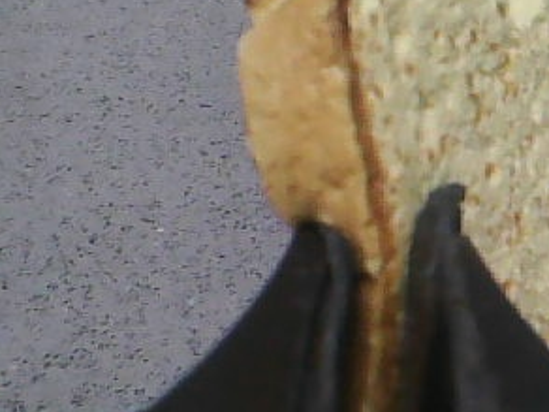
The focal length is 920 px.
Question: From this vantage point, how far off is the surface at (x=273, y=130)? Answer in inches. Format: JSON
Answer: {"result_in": 4.7}

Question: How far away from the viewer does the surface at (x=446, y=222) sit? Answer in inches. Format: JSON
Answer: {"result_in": 4.6}

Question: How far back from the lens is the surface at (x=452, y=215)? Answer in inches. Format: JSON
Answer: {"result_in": 4.7}

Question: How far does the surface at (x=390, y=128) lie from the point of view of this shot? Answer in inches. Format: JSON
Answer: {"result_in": 4.7}

